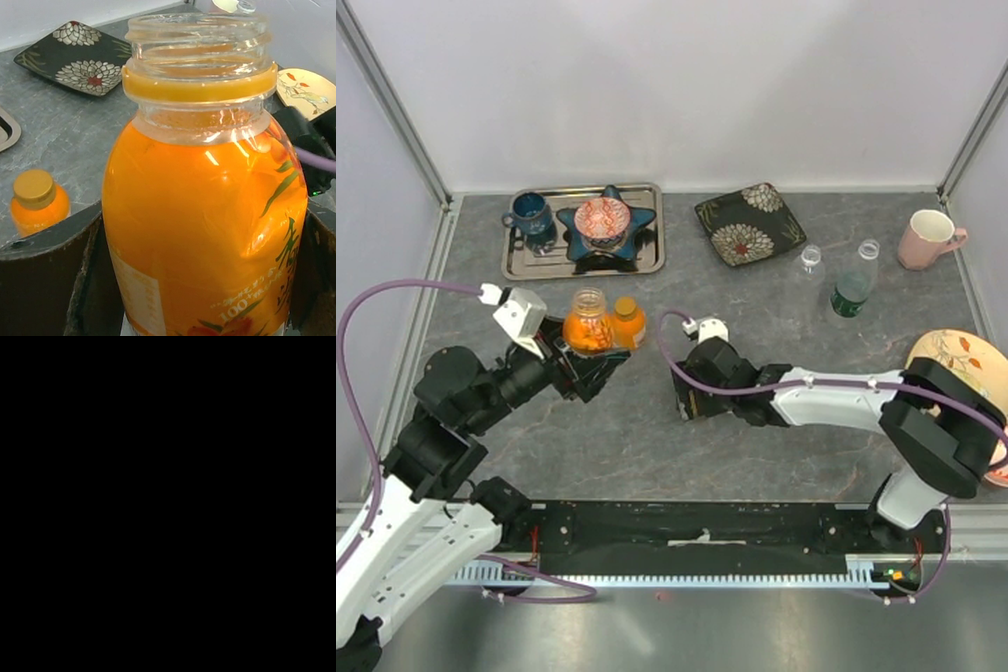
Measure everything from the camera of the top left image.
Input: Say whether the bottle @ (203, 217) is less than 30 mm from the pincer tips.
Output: No
